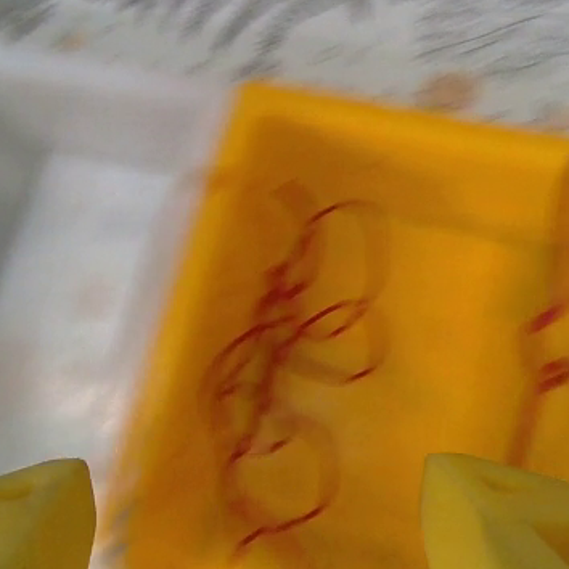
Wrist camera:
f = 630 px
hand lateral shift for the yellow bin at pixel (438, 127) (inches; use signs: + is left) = -2.2
